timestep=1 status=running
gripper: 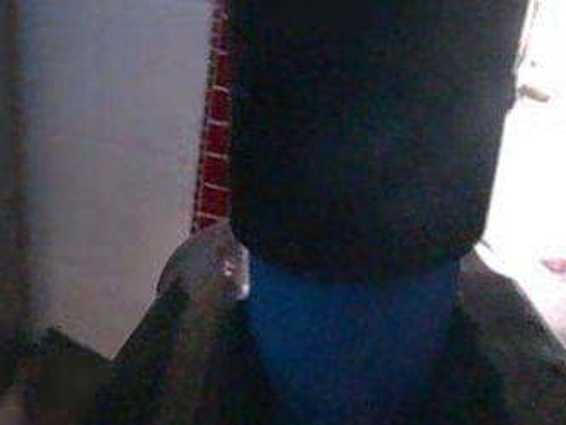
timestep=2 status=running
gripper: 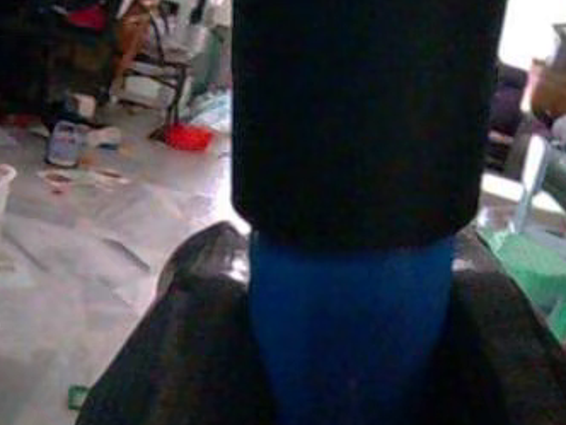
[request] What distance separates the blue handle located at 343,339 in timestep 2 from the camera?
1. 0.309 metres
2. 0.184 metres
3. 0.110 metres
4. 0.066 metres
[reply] 4
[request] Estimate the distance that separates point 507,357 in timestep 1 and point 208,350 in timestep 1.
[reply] 0.027 metres.
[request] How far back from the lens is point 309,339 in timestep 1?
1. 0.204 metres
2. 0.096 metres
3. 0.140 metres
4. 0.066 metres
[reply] 4
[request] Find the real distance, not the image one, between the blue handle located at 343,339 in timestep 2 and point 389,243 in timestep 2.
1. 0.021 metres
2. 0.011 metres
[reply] 2
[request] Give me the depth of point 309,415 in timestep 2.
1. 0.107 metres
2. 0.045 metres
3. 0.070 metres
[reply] 3
